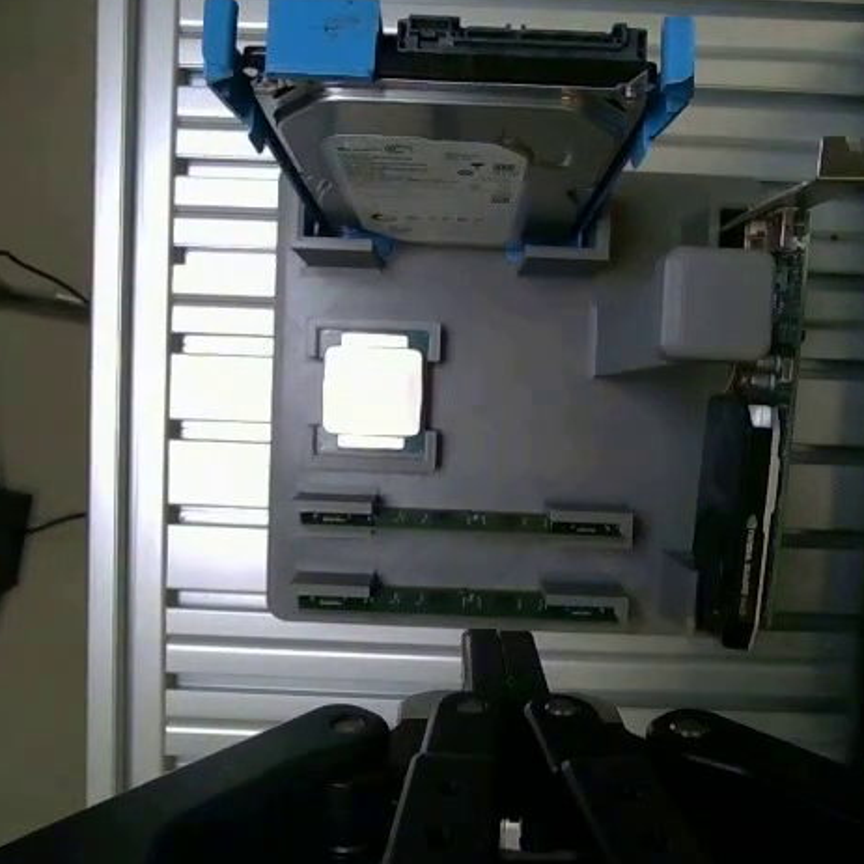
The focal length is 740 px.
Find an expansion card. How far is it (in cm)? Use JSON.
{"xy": [743, 512], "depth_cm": 25.9}
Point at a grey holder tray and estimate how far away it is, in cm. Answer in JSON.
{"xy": [499, 417], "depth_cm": 32.7}
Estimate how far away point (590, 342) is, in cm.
32.5
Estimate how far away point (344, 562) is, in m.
0.33
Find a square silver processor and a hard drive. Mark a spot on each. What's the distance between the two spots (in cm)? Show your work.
Square silver processor: pixel (374, 392), depth ≈ 31.5 cm
Hard drive: pixel (459, 165), depth ≈ 22.1 cm
Gap in the image plane ≈ 7.1 cm
Depth gap = 31.5 − 22.1 = 9.4 cm
Straight-line distance = √(gap in the image plane² + depth gap²) = √(7.1² + 9.4²) = 11.8 cm
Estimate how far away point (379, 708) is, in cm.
34.2
